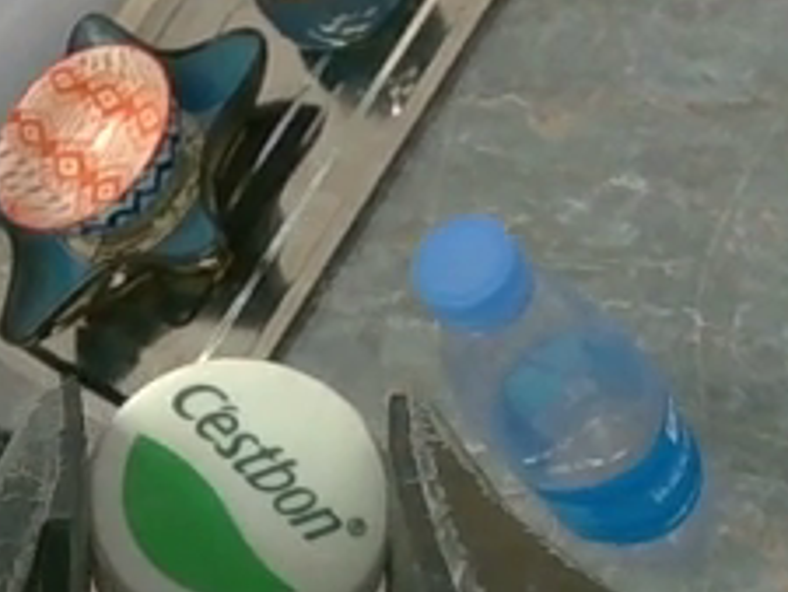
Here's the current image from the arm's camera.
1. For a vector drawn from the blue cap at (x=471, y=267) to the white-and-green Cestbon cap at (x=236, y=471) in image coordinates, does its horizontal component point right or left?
left
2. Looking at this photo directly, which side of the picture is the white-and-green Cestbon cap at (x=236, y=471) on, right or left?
left
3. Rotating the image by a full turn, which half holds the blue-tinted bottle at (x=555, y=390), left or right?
right
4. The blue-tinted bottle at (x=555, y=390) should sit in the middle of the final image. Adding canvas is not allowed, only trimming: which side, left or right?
left
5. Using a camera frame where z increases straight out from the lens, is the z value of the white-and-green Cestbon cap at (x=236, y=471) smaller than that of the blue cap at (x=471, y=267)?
yes
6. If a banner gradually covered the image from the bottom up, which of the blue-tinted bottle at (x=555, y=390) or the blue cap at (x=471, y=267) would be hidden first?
the blue-tinted bottle
